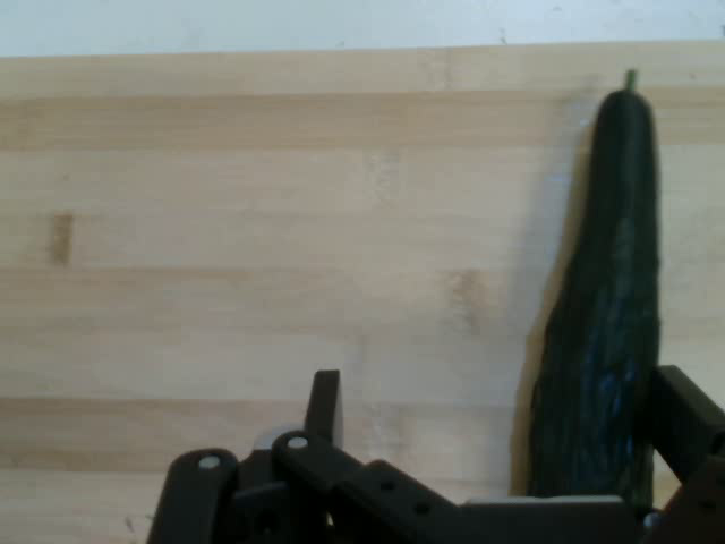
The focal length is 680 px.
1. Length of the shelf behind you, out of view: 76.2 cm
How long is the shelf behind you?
76.2 cm
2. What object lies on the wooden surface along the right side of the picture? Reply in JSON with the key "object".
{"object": "cucumber"}
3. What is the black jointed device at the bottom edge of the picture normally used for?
It is a gripper, used for grasping and holding objects.
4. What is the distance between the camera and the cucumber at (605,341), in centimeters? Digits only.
19.9
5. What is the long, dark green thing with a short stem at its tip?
A cucumber
